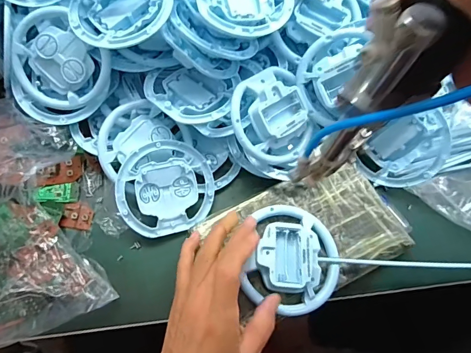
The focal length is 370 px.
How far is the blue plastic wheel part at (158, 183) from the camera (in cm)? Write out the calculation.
Endpoints: (114, 189), (215, 189)
True size ≈ 11.0 cm
Apparent size = 215 − 114 = 101 px
Depth = focal length × true size ÷ apparent size = 370 × 11.0 ÷ 101 = 40.3 cm
